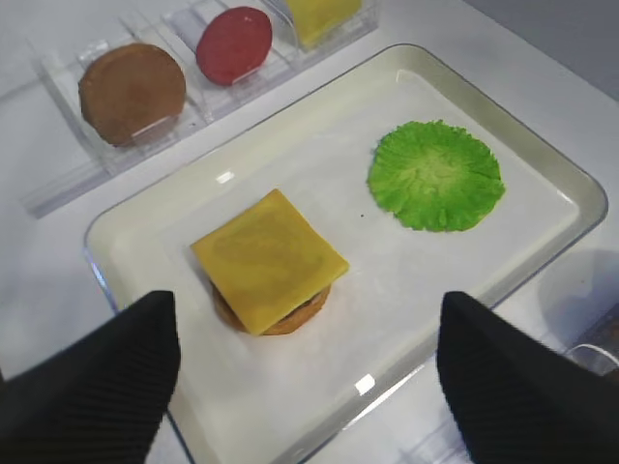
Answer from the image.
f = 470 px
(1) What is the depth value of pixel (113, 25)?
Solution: About 0.556 m.
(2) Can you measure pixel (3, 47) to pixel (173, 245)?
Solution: About 0.355 m.
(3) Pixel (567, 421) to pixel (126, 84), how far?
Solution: About 0.411 m.
